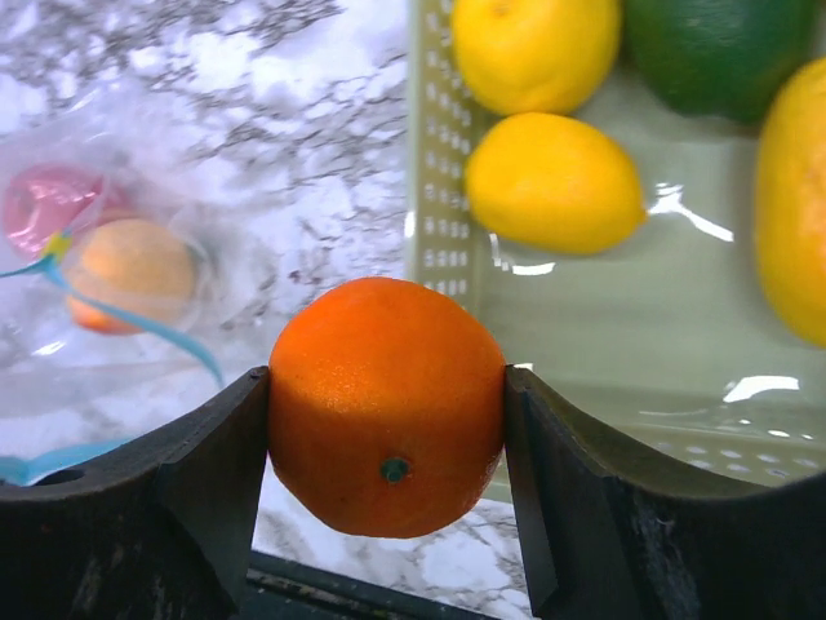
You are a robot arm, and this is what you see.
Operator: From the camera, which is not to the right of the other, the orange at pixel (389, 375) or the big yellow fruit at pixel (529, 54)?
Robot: The orange.
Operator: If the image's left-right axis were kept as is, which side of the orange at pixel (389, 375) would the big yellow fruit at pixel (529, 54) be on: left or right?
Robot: Right.
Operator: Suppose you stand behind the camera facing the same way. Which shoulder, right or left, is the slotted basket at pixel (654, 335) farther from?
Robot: Left.
